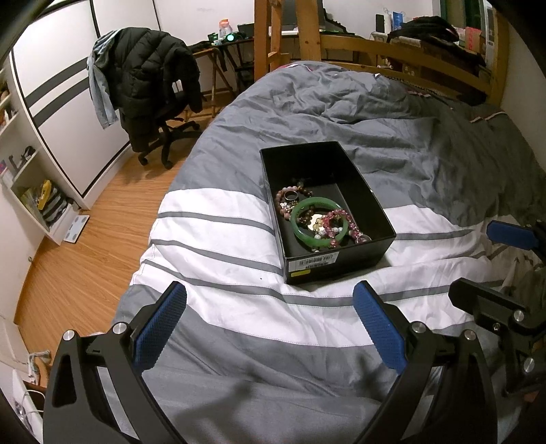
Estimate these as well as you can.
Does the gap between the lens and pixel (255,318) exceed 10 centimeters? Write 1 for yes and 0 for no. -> 1
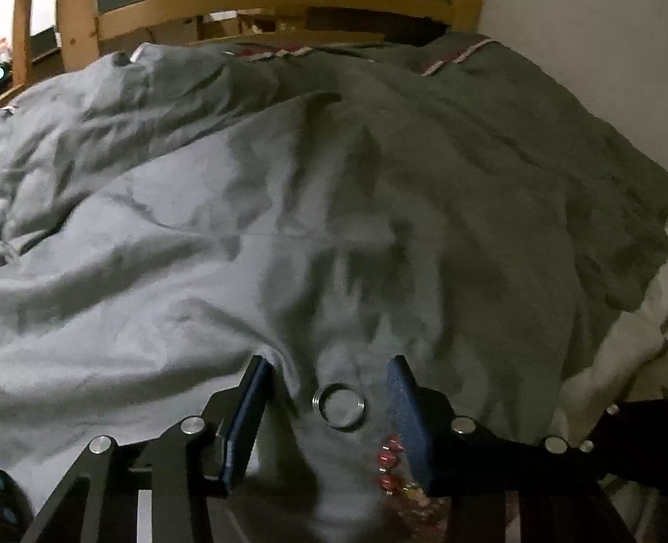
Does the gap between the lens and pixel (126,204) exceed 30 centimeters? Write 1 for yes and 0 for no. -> 0
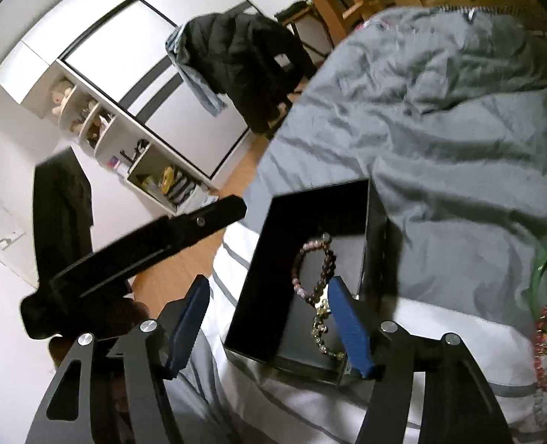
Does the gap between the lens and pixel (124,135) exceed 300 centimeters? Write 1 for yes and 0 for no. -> 0
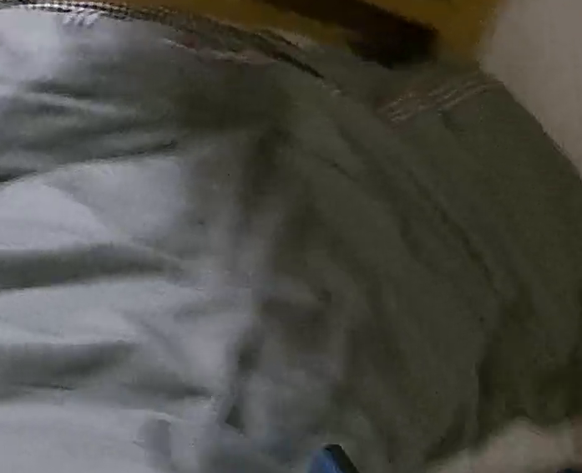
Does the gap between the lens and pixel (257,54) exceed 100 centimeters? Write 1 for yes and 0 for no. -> 0
